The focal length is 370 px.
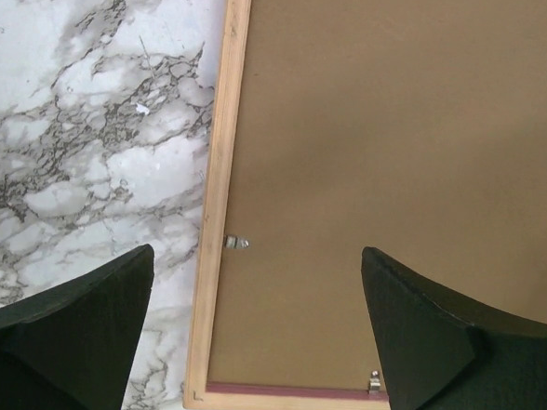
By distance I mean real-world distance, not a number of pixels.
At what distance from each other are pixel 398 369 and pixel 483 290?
21.0 centimetres

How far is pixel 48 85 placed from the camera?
0.23 m

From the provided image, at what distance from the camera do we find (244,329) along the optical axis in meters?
0.26

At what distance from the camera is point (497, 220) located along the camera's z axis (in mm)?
265

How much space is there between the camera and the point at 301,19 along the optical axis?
0.23 m

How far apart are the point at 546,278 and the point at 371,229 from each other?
0.15 m

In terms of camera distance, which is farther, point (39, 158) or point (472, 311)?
point (39, 158)

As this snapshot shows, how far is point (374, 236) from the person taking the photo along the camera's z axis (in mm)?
258

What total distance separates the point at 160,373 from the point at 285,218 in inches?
6.02

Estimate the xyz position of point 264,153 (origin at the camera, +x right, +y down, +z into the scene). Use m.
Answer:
(-0.006, -0.034, 0.241)

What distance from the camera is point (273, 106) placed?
0.24m

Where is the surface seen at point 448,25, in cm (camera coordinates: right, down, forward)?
(11.4, -11.7, 23.7)

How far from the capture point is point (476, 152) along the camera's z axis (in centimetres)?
25.4

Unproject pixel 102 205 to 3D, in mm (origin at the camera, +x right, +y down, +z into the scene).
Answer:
(-116, 1, 246)

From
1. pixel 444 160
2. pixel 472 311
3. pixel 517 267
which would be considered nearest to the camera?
pixel 472 311

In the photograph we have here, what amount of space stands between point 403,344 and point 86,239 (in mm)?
222

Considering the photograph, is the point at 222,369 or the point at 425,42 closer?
the point at 425,42

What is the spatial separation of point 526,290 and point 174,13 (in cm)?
32.2

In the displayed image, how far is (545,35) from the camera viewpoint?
0.24 m

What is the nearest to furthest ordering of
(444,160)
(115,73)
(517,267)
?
(115,73), (444,160), (517,267)

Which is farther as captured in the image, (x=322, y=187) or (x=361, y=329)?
(x=361, y=329)

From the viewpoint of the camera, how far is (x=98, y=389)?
100mm

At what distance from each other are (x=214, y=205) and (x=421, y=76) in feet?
0.53
